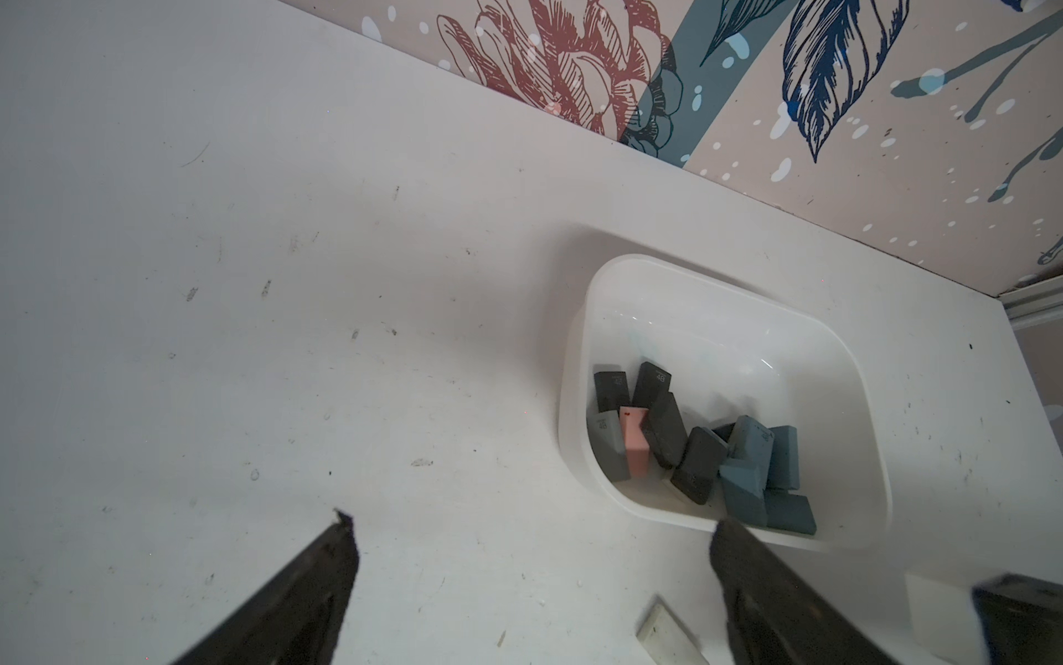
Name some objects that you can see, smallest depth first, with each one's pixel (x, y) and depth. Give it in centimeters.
1. black block: [665, 431]; 25.5 cm
2. black block: [695, 476]; 26.0 cm
3. blue-gray block: [605, 434]; 26.3 cm
4. gray block: [748, 507]; 26.7 cm
5. blue-gray block: [744, 498]; 26.8 cm
6. pink block: [637, 449]; 26.8 cm
7. blue-gray block: [785, 511]; 27.7 cm
8. blue-gray block: [783, 473]; 28.5 cm
9. blue-gray block: [749, 440]; 28.5 cm
10. black block: [612, 389]; 28.6 cm
11. black block: [652, 381]; 29.9 cm
12. white plastic bin: [729, 351]; 34.4 cm

